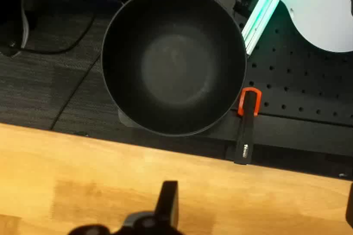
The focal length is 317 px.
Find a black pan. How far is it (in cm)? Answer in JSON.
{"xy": [175, 65], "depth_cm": 49.2}
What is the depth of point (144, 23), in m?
0.456
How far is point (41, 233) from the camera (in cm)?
53.6
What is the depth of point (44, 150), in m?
0.523
